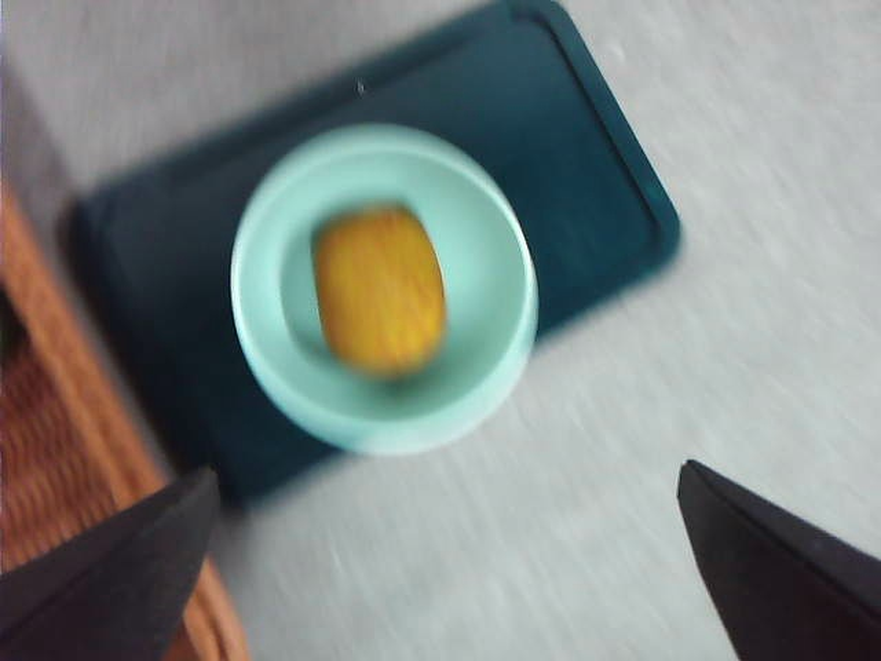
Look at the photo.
To grasp the yellow-brown fruit at column 379, row 289, the gripper must open about 5 cm.
A ruler laid along the yellow-brown fruit at column 379, row 289 would read about 8 cm.
The yellow-brown fruit at column 379, row 289 appears at a camera distance of 26 cm.
